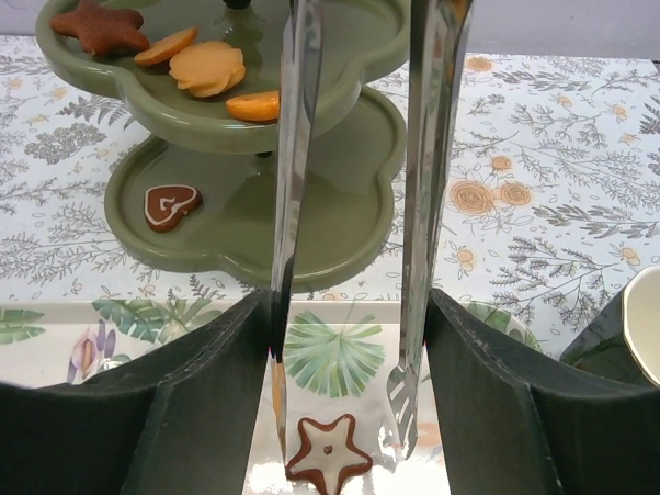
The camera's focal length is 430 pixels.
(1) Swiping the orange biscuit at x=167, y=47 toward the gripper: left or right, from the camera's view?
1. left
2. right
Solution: 2.
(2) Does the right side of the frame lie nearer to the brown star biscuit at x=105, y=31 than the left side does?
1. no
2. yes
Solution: 1.
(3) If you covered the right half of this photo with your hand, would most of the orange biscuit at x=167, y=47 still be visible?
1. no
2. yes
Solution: 2.
